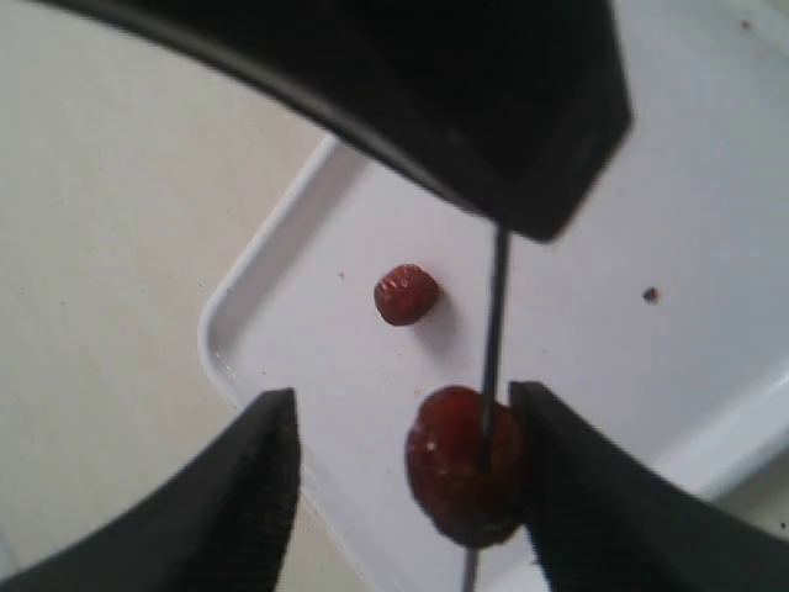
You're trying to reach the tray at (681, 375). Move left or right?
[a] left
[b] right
b

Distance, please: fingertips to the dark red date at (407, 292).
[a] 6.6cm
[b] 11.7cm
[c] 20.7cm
b

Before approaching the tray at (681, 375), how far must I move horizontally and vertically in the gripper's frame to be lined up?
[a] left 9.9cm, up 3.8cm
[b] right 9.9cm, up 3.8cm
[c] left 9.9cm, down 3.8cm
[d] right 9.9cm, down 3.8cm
d

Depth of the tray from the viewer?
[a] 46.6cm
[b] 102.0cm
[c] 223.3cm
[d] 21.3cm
d

